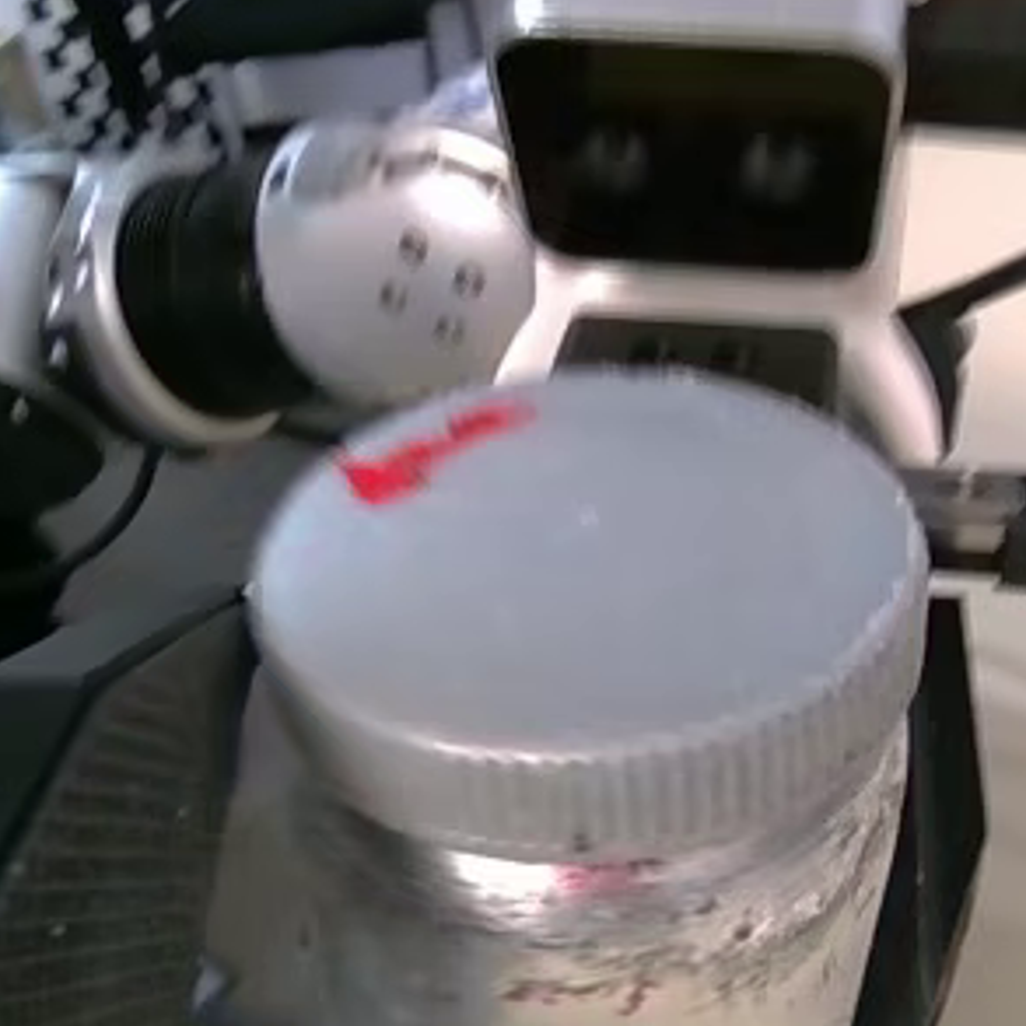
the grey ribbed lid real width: 0.04 metres
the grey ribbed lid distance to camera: 0.09 metres
